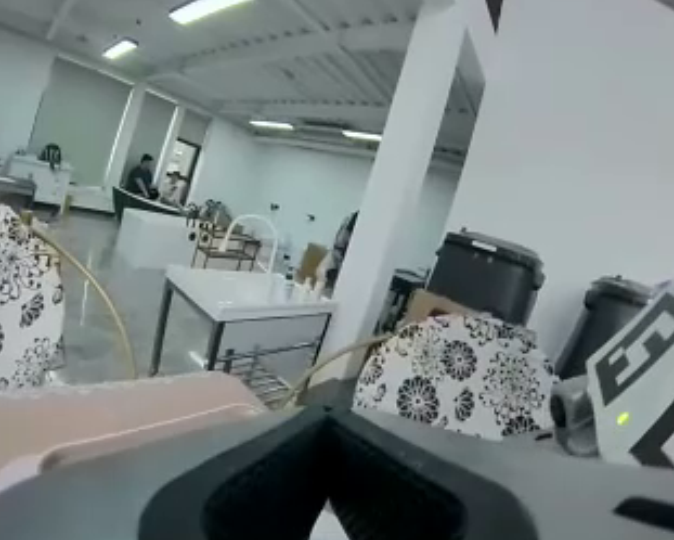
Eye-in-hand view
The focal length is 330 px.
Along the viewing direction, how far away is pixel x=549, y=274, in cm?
approx. 216.3 centimetres
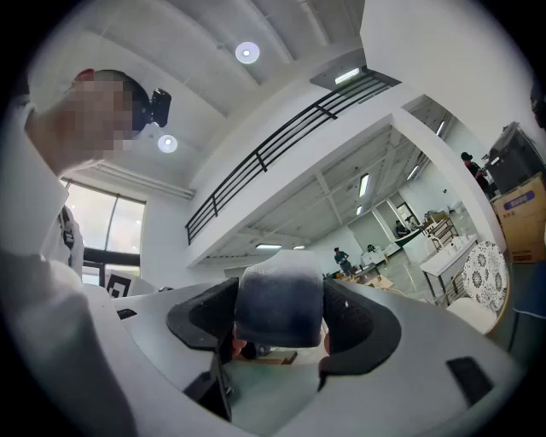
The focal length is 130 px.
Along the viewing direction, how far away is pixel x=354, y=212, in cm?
approx. 556.9 centimetres
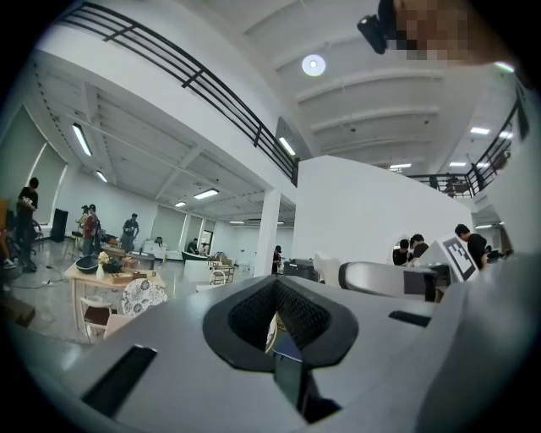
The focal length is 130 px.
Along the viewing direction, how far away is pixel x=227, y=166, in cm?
approx. 222.9 centimetres
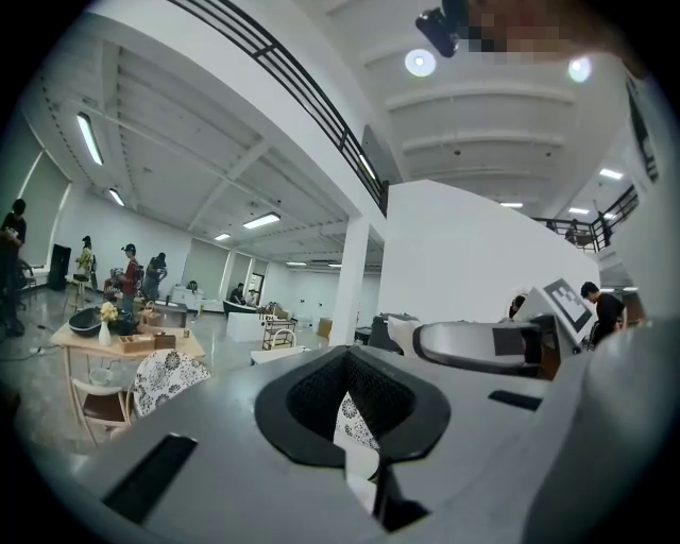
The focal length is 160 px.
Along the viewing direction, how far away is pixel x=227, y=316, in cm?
approx. 448.4 centimetres
